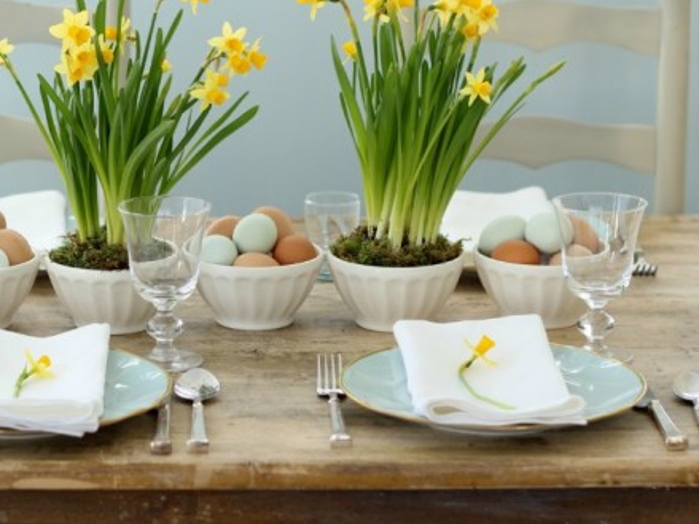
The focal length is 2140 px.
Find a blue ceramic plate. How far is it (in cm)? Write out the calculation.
Location: (572, 362)
Edge pixels: (346, 391), (645, 387)
Size in pixels = √((645 - 346)² + (391 - 387)²) = 299 px
True size ≈ 26.7 cm
Distance = focal length · true size / size in pixels = 2140 · 26.7 / 299 = 191.1 cm
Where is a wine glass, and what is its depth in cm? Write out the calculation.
Location: (166, 265)
Edge pixels: (161, 196), (171, 371)
Size in pixels = √((171 - 161)² + (371 - 196)²) = 175 px
True size ≈ 16.1 cm
Distance = focal length · true size / size in pixels = 2140 · 16.1 / 175 = 196.9 cm
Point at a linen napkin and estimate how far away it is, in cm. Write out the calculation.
Location: (495, 381)
Edge pixels: (402, 352), (583, 400)
Size in pixels = √((583 - 402)² + (400 - 352)²) = 187 px
True size ≈ 16.7 cm
Distance = focal length · true size / size in pixels = 2140 · 16.7 / 187 = 191.1 cm
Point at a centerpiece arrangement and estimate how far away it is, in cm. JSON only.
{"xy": [124, 104], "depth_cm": 212.1}
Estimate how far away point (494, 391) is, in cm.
188.1
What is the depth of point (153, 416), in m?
1.879
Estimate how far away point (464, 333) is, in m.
1.978
